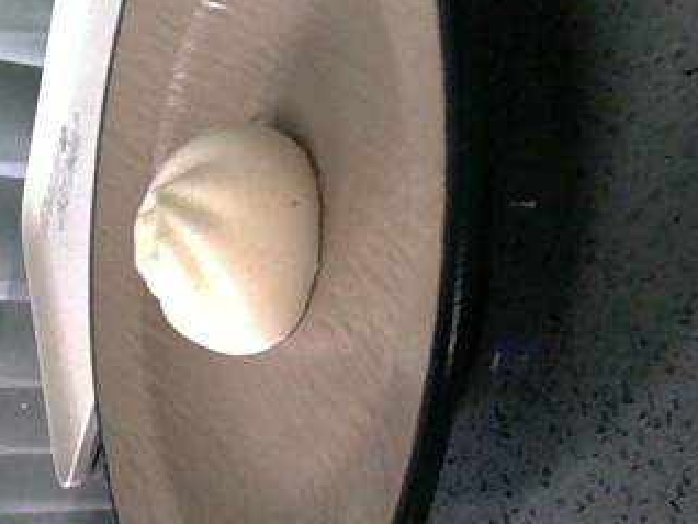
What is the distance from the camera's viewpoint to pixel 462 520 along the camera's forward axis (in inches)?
7.57

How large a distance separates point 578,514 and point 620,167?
0.209ft

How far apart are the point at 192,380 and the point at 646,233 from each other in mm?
160

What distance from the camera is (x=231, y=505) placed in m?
0.235

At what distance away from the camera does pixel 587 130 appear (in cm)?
16.9

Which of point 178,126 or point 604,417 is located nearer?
point 604,417

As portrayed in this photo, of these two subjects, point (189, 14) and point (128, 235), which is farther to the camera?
point (128, 235)

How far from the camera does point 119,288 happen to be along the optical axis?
300 millimetres

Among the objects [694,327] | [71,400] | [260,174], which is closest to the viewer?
[694,327]

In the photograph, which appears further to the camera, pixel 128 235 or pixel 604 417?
pixel 128 235

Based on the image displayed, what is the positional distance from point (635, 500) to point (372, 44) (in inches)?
4.27

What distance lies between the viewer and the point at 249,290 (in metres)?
0.202

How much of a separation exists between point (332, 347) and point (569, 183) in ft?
0.236

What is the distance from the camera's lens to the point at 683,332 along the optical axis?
0.146 m

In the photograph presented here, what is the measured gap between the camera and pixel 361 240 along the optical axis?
0.201 meters

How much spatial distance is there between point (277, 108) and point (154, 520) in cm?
12.7

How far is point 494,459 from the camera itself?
7.24 inches

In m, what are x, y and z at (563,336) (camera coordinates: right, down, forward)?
(0.040, 0.014, 0.169)

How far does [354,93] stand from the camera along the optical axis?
0.671 feet

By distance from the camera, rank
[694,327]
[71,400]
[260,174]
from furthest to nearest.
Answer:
[71,400], [260,174], [694,327]

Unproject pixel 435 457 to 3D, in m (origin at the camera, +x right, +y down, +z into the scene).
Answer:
(0.013, 0.028, 0.126)

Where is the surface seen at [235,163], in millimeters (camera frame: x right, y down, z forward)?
(-26, -22, 202)

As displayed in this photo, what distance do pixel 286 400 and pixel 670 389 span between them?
11.2cm
